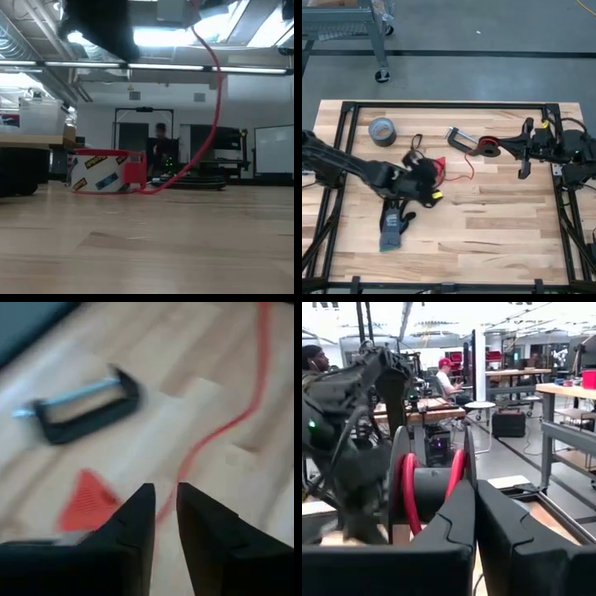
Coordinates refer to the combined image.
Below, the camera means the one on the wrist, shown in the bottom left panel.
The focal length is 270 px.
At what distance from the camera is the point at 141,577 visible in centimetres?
6.2

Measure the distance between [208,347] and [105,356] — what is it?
16.5 centimetres

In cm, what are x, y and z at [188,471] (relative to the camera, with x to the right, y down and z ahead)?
(4.8, 2.6, 31.4)

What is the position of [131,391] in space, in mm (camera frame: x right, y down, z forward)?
(-21, -79, 364)

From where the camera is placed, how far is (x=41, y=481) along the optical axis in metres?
0.319

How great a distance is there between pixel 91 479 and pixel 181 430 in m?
0.144

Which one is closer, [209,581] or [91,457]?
[209,581]

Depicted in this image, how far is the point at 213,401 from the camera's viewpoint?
365mm

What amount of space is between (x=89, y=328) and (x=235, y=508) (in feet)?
1.265

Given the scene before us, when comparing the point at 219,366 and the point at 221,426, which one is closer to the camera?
the point at 221,426

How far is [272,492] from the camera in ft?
0.967

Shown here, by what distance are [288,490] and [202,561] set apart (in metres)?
0.262

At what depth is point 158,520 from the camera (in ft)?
0.940

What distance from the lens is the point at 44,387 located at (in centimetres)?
40.0

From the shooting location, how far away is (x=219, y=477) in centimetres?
30.8

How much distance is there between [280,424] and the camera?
0.339 m

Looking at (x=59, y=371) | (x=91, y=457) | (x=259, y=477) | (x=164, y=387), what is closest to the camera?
(x=259, y=477)
